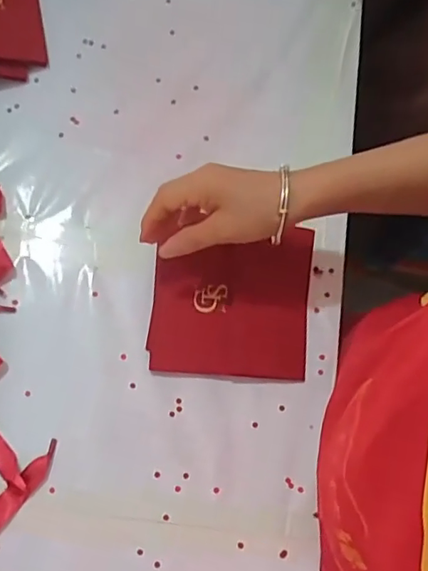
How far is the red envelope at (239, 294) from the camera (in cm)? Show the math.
Edges: (151, 305), (307, 305)
Actual span ~ 14.1 cm
Span in the image = 307 - 151 = 156 px
Focal length ~ 530 px
Depth = focal length * actual span / span in the image = 530 * 14.1 / 156 = 47.9 cm
